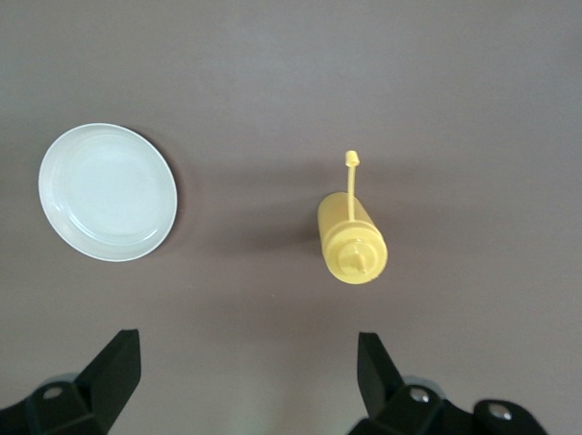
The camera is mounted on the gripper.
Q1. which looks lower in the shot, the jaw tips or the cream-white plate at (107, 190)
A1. the jaw tips

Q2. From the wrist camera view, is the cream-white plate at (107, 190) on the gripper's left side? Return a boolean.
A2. true

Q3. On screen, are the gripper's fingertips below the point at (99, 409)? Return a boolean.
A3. false

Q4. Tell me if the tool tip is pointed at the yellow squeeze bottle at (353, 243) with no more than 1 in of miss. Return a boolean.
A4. false

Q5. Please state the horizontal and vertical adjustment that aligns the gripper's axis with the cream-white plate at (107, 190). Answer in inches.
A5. 9.0 in left, 1.5 in up

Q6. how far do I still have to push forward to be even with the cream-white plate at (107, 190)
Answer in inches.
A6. around 15.0 in

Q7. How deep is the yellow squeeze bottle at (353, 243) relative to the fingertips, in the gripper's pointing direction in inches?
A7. around 7.9 in

